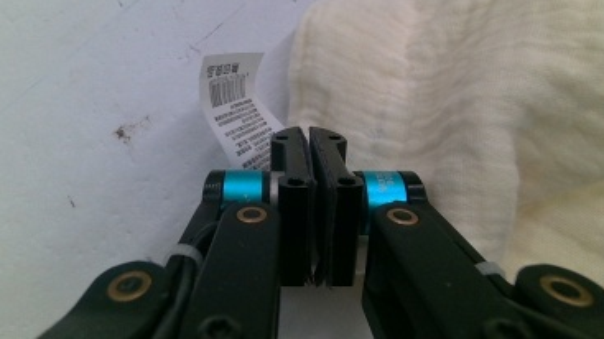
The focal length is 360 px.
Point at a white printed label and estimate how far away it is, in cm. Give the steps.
Location: (237, 109)
Endpoints: (207, 121), (262, 104)
Apparent span = √((262 − 207)² + (121 − 104)²) = 58 px
Real span ≈ 1.8 cm
Depth = focal length × real span / apparent span = 360 × 1.8 / 58 = 11.2 cm
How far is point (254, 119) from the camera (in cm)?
10.6
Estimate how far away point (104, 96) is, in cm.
12.9
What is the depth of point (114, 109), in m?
0.13
